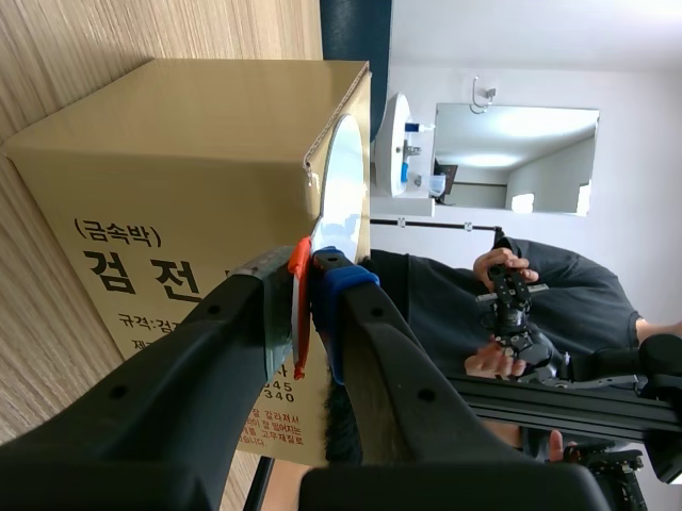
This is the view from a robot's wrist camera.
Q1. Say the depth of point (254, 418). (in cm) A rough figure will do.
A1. 19

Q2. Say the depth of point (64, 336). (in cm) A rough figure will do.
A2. 16

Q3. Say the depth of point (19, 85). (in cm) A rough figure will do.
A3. 13

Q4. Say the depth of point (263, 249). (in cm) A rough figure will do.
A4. 12

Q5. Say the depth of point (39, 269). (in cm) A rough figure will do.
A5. 15

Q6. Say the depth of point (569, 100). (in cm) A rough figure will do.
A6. 238

